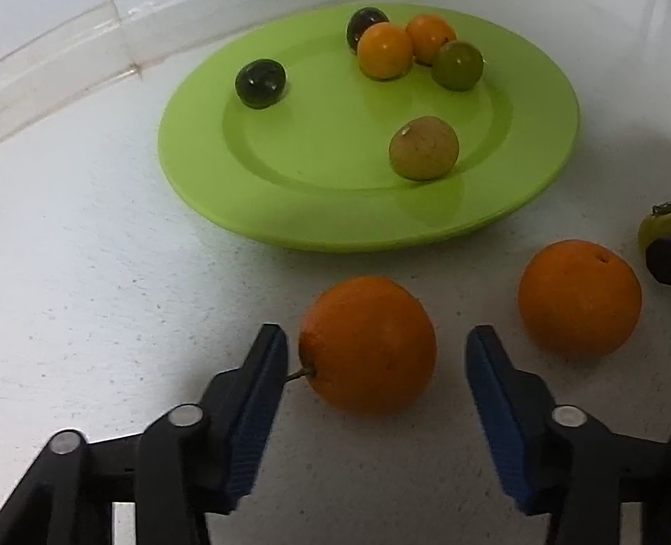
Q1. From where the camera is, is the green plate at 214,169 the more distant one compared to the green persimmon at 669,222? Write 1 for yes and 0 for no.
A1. 1

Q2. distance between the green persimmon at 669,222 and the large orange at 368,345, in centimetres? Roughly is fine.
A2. Around 12 cm, point to point.

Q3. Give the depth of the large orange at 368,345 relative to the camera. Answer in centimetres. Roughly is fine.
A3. 11 cm or so.

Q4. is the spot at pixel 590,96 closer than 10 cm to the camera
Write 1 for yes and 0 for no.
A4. 0

